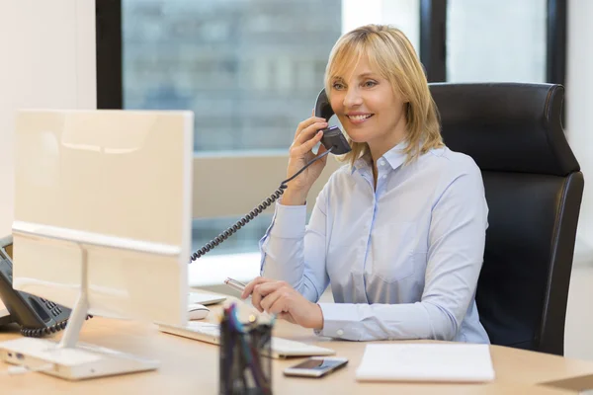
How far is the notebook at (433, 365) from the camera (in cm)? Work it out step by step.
Edge pixels: (359, 364), (493, 364)
Real span parallel to the image plane ~ 20.9 cm
Apparent span = 493 - 359 = 134 px
Focal length ~ 1470 px
Depth = focal length * real span / apparent span = 1470 * 20.9 / 134 = 229.3 cm
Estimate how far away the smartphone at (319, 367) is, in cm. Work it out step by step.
Edge pixels: (286, 367), (342, 367)
Real span parallel to the image plane ~ 8.7 cm
Apparent span = 342 - 286 = 56 px
Depth = focal length * real span / apparent span = 1470 * 8.7 / 56 = 228.4 cm
